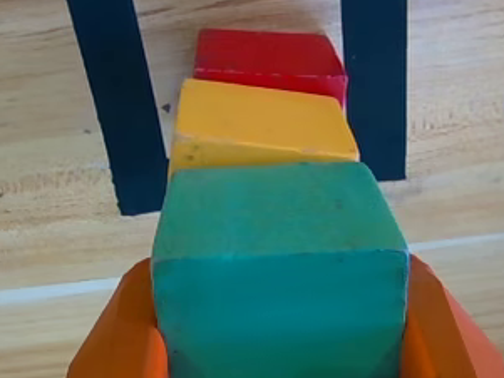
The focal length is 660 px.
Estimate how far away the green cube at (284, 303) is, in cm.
10.9
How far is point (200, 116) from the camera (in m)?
0.151
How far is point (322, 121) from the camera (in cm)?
15.3
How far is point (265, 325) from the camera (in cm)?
11.2
